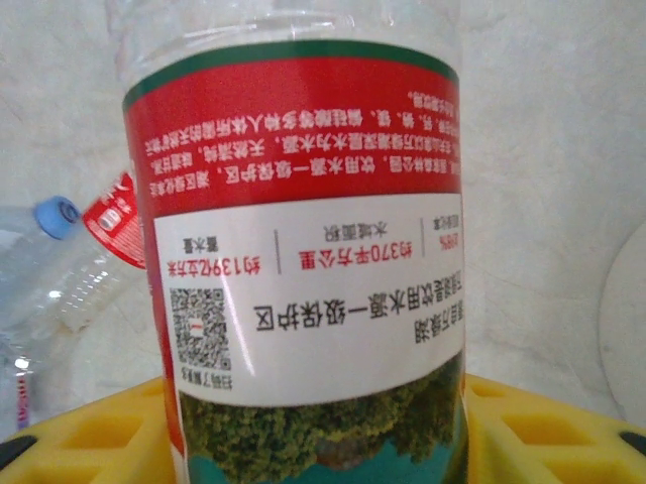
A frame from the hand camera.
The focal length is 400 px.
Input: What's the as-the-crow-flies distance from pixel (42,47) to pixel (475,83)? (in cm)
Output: 40.5
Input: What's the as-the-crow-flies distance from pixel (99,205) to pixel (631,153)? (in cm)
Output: 36.6
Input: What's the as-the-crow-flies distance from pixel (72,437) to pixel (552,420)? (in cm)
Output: 8.2
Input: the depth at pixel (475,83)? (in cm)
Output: 30.1
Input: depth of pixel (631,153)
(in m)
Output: 0.271
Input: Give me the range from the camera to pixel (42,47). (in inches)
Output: 15.1
